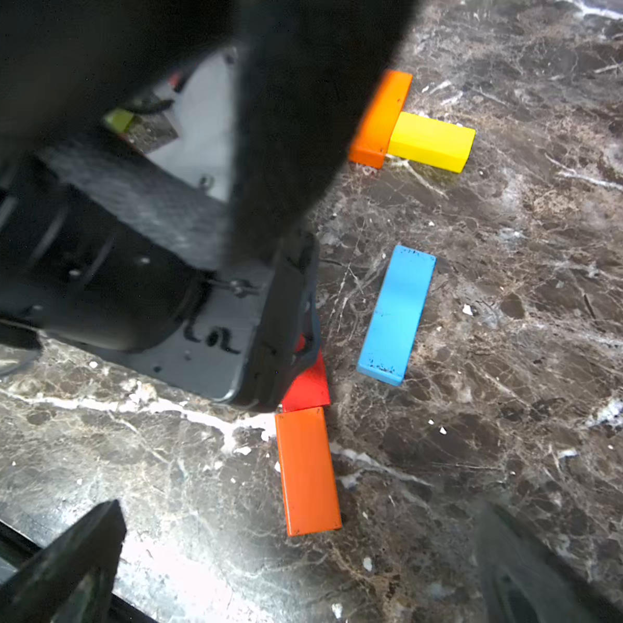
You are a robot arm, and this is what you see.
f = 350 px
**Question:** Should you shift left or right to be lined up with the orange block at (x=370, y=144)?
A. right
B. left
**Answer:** A.

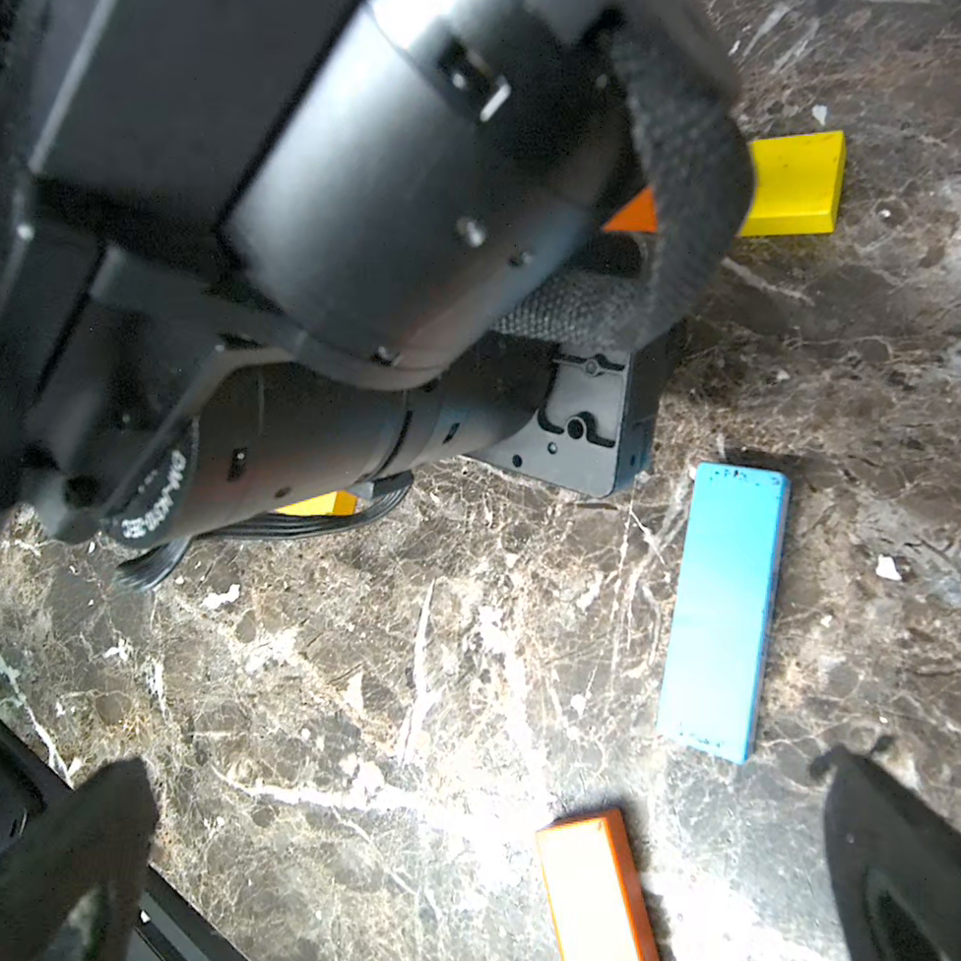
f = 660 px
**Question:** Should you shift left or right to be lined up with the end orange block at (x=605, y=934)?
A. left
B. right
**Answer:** B.

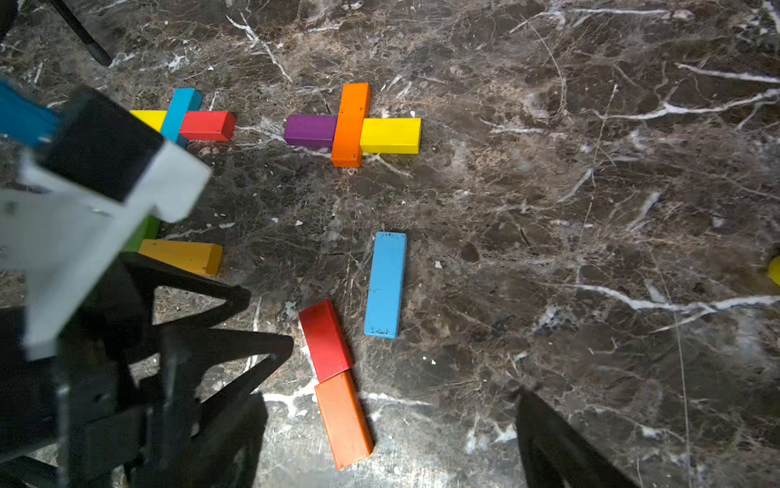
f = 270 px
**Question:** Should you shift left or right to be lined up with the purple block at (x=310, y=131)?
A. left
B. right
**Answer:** A.

